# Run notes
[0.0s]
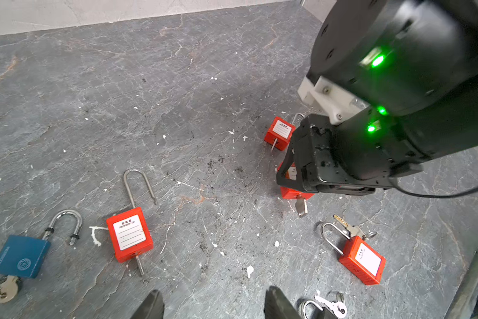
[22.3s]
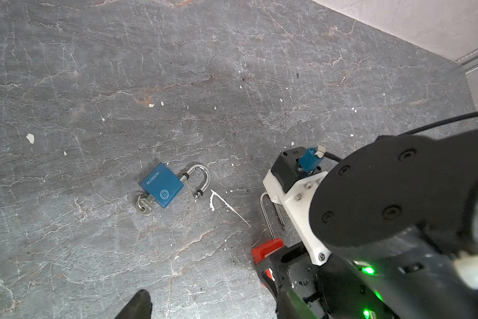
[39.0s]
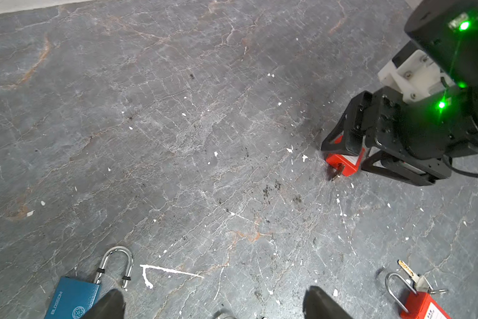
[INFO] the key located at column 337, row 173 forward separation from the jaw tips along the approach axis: 222 mm
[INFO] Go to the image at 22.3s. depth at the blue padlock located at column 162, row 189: 242 mm
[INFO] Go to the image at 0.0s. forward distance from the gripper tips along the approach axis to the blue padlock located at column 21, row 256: 97 mm
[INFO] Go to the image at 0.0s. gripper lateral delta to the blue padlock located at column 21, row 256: left by 189 mm
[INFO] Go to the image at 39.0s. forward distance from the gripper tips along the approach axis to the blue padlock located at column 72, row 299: 71 mm
